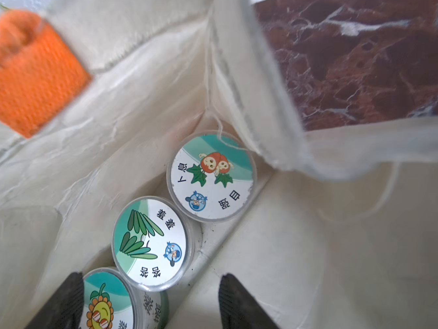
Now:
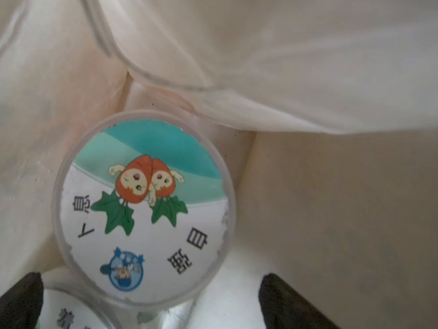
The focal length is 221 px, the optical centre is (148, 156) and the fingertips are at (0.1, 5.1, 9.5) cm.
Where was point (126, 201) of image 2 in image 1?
[204, 171]
